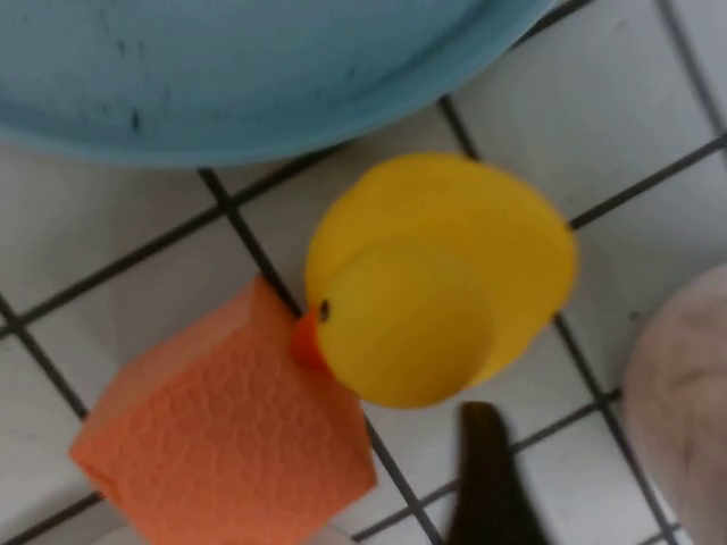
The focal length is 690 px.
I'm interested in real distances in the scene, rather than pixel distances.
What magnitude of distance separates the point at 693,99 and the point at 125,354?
142 mm

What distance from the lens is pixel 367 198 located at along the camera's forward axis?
0.408 ft

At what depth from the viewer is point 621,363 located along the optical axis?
16.9 centimetres

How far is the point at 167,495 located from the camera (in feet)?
0.389

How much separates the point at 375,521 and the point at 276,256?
0.067 meters

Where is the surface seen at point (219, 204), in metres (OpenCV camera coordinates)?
(-0.031, -0.016, 0.150)

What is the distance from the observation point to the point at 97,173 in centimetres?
14.9

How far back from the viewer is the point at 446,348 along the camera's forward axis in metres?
0.116

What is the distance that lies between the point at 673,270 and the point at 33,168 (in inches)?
5.76

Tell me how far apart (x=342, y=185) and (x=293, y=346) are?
0.044 metres

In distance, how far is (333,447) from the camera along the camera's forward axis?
120 millimetres

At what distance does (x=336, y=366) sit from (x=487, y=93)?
0.241ft

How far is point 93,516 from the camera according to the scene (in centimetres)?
15.8

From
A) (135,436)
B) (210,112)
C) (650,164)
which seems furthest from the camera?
(650,164)

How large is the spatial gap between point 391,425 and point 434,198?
0.066 m

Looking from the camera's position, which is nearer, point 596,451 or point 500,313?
point 500,313

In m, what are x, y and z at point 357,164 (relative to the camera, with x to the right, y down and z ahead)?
(-0.002, -0.025, 0.151)

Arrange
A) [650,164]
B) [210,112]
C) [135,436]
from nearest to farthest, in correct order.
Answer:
[135,436]
[210,112]
[650,164]

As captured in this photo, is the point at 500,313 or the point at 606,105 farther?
the point at 606,105

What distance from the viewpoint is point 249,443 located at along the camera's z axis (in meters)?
0.119

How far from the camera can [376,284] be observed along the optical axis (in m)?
0.117

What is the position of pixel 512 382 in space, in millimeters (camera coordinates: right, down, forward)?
(36, 25, 168)
